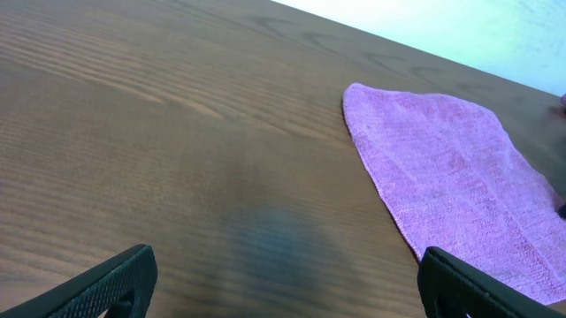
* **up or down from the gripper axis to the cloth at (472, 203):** Down.
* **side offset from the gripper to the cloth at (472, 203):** 221 mm right.
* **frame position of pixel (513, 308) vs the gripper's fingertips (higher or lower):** Lower.
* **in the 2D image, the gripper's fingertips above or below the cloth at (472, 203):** Below.
